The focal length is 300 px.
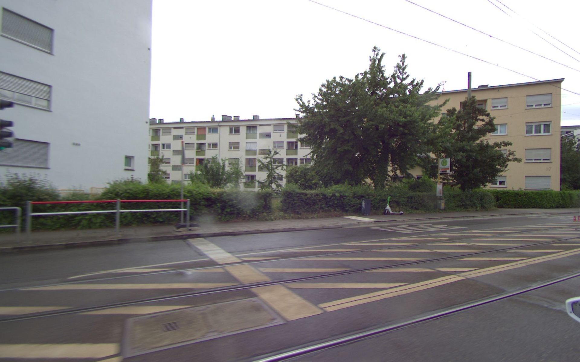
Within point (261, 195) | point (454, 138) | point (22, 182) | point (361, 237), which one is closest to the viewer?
point (361, 237)

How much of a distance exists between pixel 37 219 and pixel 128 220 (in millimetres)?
2675

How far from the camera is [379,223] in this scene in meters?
12.9

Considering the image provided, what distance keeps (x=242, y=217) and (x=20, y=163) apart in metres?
10.8

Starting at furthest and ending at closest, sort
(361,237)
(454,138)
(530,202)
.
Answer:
(530,202), (454,138), (361,237)

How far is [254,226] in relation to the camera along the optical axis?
1095 cm

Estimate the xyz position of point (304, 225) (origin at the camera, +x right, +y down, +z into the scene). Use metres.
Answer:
(0.51, 1.64, 11.99)

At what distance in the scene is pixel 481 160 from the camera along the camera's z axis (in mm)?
22316

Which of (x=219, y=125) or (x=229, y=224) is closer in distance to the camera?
(x=229, y=224)

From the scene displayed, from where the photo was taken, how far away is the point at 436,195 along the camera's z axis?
1973 centimetres

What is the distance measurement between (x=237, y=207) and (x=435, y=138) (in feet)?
47.4

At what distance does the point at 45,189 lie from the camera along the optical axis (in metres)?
10.1

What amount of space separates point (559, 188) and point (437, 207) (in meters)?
17.9

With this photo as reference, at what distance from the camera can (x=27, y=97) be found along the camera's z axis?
16503mm

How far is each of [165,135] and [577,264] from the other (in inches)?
2345

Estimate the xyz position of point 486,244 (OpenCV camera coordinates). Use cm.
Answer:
(529, 160, 809)

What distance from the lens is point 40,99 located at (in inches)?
636

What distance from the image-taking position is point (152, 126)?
58074 millimetres

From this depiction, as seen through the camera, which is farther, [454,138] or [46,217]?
[454,138]

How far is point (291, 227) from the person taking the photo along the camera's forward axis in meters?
11.5

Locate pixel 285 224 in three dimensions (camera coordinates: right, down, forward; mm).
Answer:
(-252, 1548, 11628)

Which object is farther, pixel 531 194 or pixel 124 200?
pixel 531 194

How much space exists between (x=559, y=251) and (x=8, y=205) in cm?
1587
